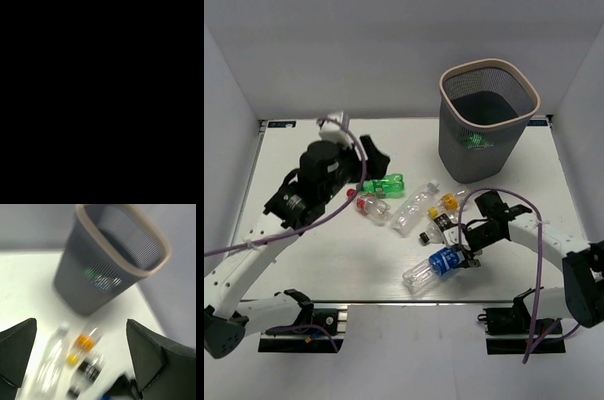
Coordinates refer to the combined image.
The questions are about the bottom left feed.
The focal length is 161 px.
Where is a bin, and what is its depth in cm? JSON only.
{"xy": [110, 265], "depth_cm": 36.3}
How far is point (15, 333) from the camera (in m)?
0.108
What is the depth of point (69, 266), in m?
0.473
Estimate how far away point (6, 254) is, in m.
0.555
